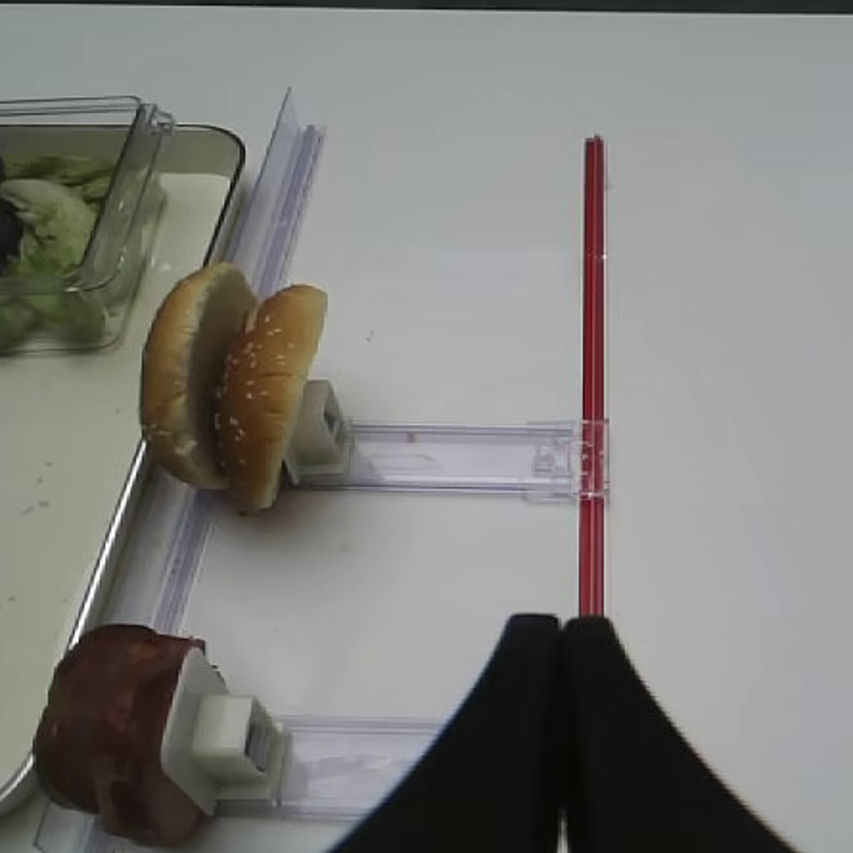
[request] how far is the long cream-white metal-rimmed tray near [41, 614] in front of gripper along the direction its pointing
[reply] 21.6 centimeters.
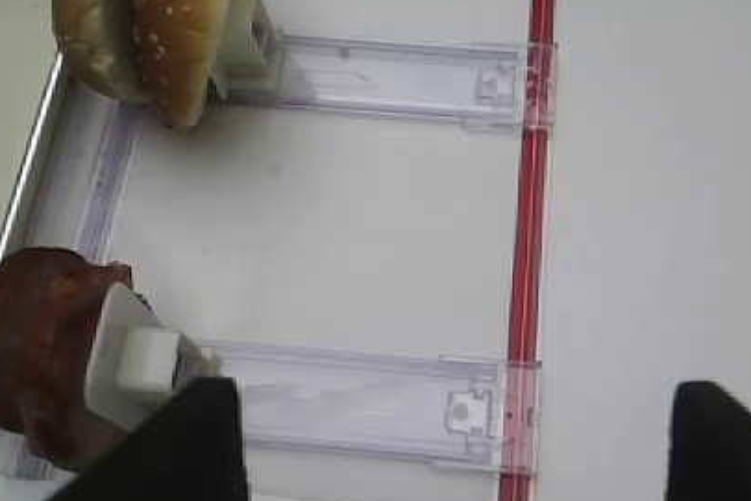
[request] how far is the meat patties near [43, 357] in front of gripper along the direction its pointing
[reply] 12.5 centimeters.
